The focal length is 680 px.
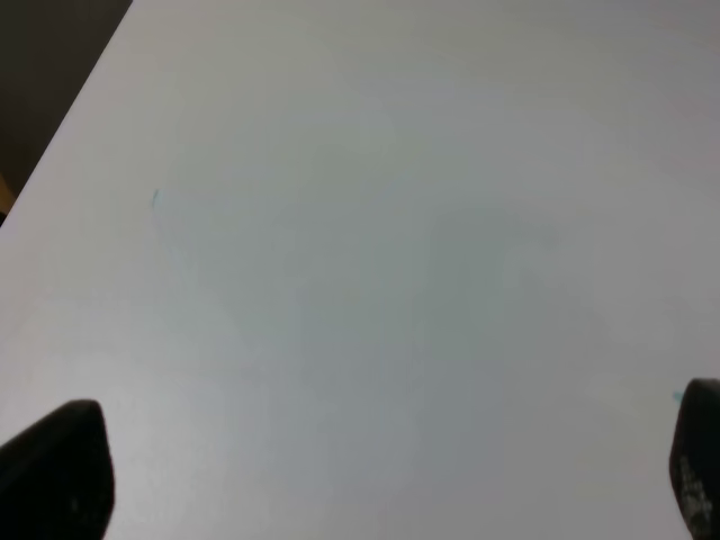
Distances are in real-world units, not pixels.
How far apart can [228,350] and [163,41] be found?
286 millimetres

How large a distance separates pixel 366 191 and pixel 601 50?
26.0cm

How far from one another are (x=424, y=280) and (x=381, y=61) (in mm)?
212

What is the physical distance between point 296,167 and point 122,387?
18.9cm

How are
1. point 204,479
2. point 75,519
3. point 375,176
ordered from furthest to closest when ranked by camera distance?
point 375,176
point 204,479
point 75,519

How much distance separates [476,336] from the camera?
0.404 metres

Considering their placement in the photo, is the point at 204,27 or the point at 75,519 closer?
the point at 75,519

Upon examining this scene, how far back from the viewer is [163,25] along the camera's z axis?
55.4 centimetres

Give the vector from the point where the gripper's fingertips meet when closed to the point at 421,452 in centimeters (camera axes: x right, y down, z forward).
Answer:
(2.6, 6.5, 23.8)

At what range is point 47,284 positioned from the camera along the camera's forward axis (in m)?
0.403

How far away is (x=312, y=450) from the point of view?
1.176 ft

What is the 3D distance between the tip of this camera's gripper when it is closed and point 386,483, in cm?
24.0

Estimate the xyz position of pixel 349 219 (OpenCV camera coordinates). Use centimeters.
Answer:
(-1.0, -3.5, 44.8)

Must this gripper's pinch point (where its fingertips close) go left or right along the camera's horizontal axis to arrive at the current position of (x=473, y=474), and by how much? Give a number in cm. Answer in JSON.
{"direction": "right", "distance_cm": 5.3}

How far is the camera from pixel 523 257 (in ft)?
1.443

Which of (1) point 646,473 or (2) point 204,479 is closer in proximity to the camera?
(1) point 646,473

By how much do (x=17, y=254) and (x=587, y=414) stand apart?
346mm

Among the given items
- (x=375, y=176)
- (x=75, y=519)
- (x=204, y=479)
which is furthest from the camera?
(x=375, y=176)

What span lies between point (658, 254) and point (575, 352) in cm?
10.2

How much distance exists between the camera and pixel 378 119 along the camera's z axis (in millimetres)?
504

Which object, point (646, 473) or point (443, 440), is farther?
point (443, 440)

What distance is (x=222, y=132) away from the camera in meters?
0.486

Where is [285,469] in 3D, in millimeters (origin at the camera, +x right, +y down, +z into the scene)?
(-41, 101, 351)

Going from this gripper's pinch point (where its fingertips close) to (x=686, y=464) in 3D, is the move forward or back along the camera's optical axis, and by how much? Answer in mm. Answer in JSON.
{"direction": "back", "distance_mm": 31}

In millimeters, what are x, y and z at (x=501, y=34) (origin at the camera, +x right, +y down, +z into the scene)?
(114, -201, 578)

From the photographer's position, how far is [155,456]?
11.0 cm

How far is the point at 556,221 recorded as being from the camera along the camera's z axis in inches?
18.06
